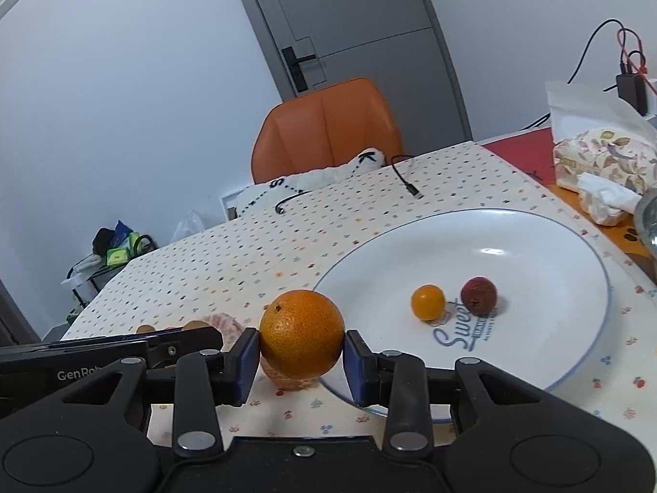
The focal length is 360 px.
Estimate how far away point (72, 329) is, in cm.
49.3
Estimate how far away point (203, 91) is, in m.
1.689
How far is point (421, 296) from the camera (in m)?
0.241
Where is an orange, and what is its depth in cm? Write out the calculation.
Location: (302, 327)
Opposite edges: (301, 289), (301, 379)
Apparent size = 379 - 289 = 90 px
Actual size: about 3.4 cm
Depth = focal length * actual size / apparent size = 360 * 3.4 / 90 = 13.6 cm
